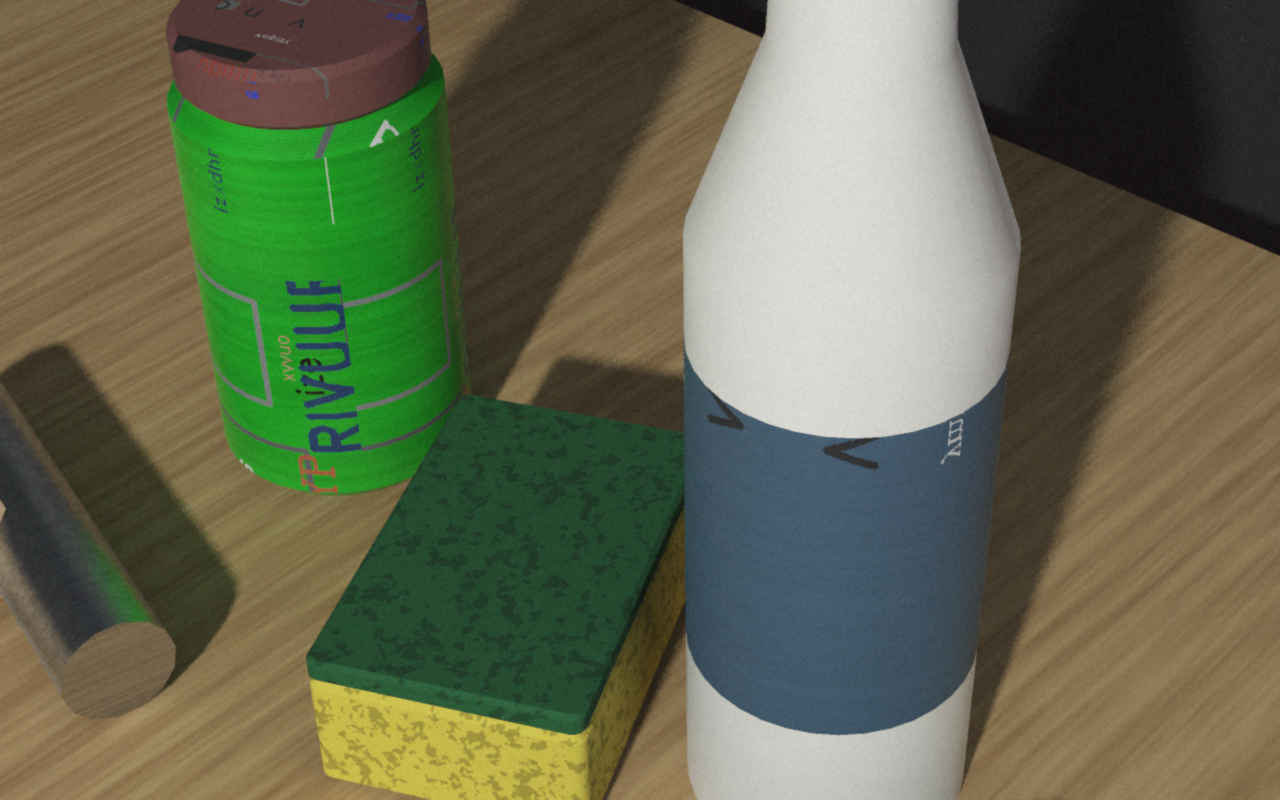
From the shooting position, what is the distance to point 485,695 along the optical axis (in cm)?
43.7

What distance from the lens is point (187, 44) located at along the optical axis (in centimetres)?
47.6

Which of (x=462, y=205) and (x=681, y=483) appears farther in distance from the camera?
(x=462, y=205)

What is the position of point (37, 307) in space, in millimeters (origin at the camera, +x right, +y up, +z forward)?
(-170, 26, 609)

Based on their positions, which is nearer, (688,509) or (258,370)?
(688,509)

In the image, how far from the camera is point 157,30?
0.736 meters

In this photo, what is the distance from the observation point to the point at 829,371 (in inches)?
14.47

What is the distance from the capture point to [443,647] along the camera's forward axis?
0.448 metres

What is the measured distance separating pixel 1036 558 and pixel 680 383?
110 millimetres

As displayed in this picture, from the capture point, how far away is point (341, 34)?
1.568 feet

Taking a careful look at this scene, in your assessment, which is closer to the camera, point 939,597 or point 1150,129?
point 939,597

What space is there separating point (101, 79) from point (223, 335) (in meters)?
0.227

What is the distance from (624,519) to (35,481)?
143 millimetres

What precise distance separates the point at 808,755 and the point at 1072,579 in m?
0.115

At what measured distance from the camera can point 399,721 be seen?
0.448m

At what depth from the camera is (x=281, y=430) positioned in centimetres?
52.5

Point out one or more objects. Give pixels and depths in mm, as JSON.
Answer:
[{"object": "sponge", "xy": [507, 610], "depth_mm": 456}]

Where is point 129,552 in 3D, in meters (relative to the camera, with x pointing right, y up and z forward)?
(-0.125, -0.037, 0.528)
